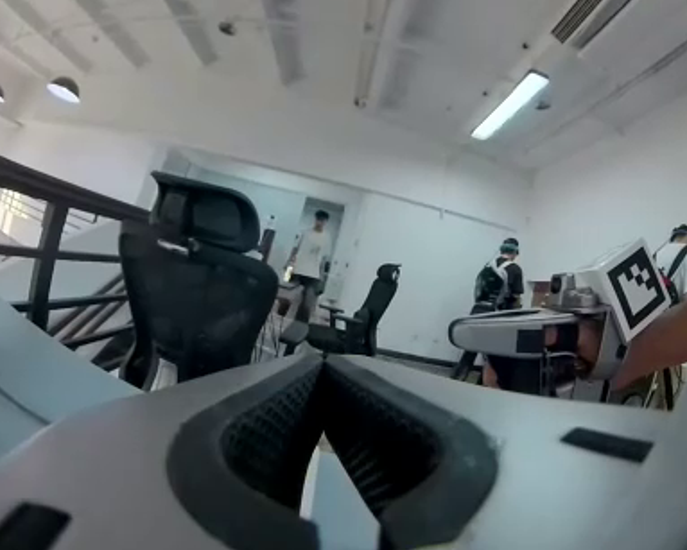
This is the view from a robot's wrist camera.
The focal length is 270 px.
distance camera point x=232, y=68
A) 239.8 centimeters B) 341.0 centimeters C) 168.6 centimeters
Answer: B
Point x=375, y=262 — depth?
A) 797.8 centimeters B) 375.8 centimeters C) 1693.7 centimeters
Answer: B
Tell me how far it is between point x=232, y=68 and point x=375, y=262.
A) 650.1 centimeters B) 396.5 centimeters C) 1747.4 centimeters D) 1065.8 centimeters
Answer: B
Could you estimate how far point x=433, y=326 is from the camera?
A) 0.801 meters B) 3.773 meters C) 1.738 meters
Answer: B
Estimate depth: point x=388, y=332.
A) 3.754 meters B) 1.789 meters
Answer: A
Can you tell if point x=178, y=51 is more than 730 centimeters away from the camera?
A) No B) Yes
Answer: A
